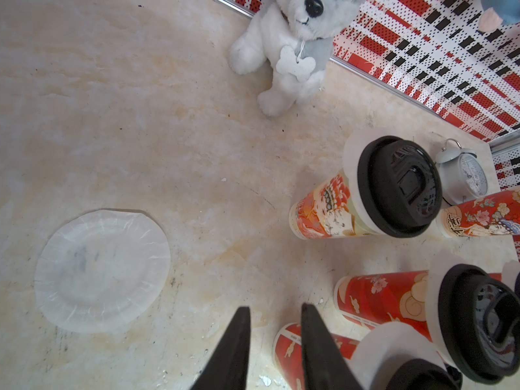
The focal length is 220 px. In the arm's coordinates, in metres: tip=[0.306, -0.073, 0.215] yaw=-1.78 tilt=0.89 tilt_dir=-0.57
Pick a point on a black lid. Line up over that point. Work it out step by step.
Black lid: pixel (400, 190)
Going straight down, the gripper lands at: (208, 290)
Offset right in the image ≈ 0.112 m
Offset up in the image ≈ 0.076 m
Image right, in the arm's axes = (cos(yaw), sin(yaw)) = (cos(-1.78), sin(-1.78)) = (-0.208, -0.978)
Image up, in the arm's axes = (-sin(yaw), cos(yaw)) = (0.978, -0.208)
Move = offset right * image right + offset up * image up = 0.112 * (-0.208, -0.978) + 0.076 * (0.978, -0.208) = (0.051, -0.125) m
New position = tip + move = (0.306, -0.073) + (0.051, -0.125) = (0.357, -0.198) m
Distance to move = sqrt(0.051^2 + (-0.125)^2) = 0.135 m
Lined up before moving (within 0.02 m)? 0.135 >= 0.02, so no
